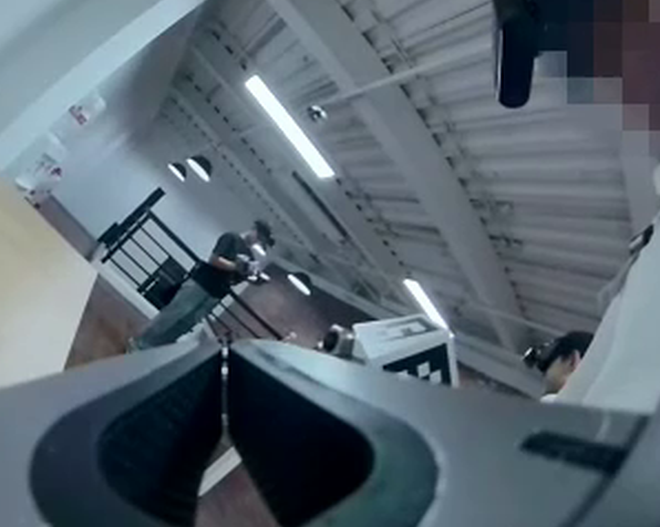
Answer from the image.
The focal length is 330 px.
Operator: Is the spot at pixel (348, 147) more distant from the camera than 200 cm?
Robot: Yes.
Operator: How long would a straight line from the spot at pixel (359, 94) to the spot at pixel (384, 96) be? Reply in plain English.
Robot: I'd say 19 cm.
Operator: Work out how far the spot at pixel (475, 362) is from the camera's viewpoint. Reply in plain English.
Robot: Estimated at 414 cm.
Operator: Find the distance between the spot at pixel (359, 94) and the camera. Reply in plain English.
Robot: About 202 cm from the camera.
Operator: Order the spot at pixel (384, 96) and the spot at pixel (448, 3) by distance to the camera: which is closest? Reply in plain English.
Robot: The spot at pixel (448, 3) is the nearer one.
